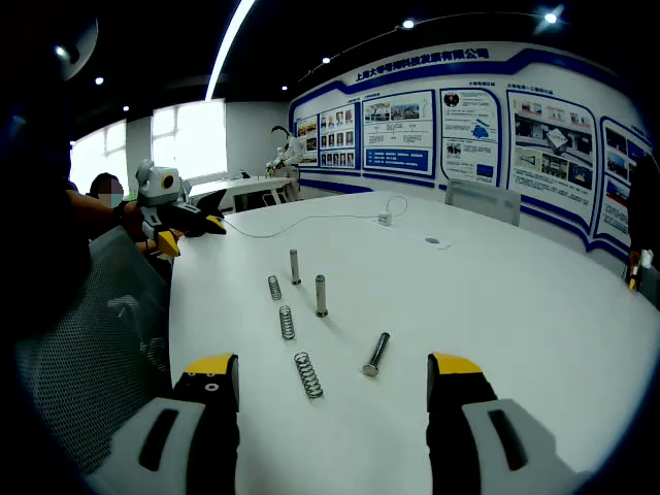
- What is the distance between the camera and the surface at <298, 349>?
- It's 232 mm away.
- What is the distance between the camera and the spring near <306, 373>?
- It's 197 mm away.
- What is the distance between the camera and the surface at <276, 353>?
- It's 224 mm away.
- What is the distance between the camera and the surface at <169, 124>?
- It's 2831 mm away.
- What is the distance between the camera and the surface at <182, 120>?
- It's 2950 mm away.
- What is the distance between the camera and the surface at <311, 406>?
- It's 164 mm away.
